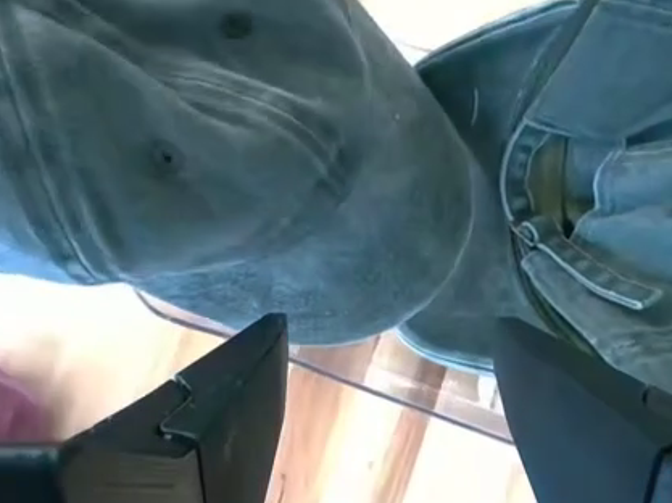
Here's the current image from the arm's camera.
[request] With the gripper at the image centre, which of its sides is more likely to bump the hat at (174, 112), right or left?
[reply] left
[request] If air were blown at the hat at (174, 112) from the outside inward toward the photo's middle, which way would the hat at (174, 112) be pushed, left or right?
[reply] right
